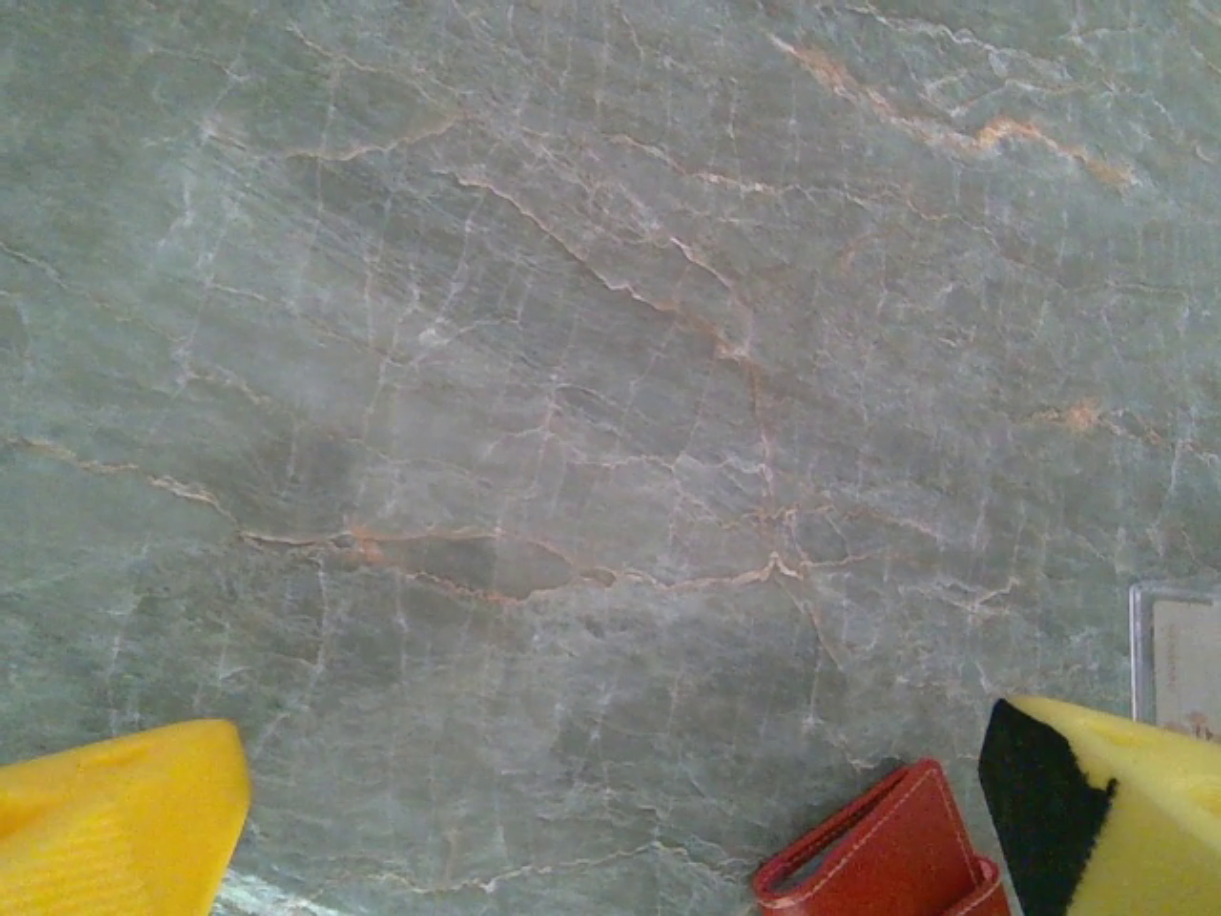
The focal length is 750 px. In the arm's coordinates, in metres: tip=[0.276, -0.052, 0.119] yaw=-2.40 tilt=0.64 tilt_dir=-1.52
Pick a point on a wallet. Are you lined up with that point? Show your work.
Wallet: pixel (897, 853)
Where the gripper would land if it went straight down: (432, 606)
Offset right in the picture: about 0.141 m
Offset up in the picture: about -0.087 m
Picture right, in the arm's axes = (cos(yaw), sin(yaw)) = (cos(-2.40), sin(-2.40)) = (-0.737, -0.675)
Picture up, in the arm's axes = (-sin(yaw), cos(yaw)) = (0.675, -0.737)
Move = offset right * picture right + offset up * picture up = 0.141 * (-0.737, -0.675) + (-0.087) * (0.675, -0.737) = (-0.163, -0.031) m
Goal = tip + move = (0.276, -0.052) + (-0.163, -0.031) = (0.113, -0.083) m
Length of the move = sqrt((-0.163)^2 + (-0.031)^2) = 0.166 m
Lined up (within 0.02 m)? 0.166 >= 0.02, so no
